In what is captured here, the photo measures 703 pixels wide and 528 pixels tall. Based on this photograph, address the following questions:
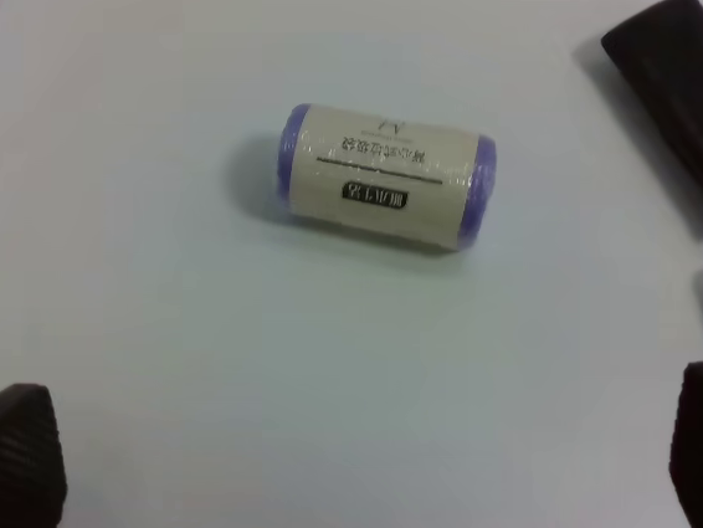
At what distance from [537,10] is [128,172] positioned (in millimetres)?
309

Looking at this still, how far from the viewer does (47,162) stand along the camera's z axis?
46.7cm

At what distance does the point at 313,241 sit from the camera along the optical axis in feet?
1.447

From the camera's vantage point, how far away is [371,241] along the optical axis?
0.442 meters

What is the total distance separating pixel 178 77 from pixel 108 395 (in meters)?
0.226

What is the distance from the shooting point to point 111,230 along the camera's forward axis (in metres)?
0.442

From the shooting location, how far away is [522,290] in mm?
428

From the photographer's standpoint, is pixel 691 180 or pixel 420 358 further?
pixel 691 180

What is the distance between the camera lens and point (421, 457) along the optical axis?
37.7 cm

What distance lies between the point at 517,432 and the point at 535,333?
0.058 meters

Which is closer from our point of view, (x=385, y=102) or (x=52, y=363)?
(x=52, y=363)

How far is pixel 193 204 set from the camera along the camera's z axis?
0.453 meters

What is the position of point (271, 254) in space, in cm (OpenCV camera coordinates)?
(-4.6, -0.6, 43.6)

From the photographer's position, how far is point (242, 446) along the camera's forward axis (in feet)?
1.239

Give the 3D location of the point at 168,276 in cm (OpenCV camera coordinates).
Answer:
(-10.3, 0.7, 42.7)

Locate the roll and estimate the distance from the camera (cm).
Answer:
[385,177], 39.9 cm

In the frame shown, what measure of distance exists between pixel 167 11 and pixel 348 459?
0.347 metres

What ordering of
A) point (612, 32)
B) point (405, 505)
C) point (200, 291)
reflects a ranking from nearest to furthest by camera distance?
1. point (405, 505)
2. point (200, 291)
3. point (612, 32)
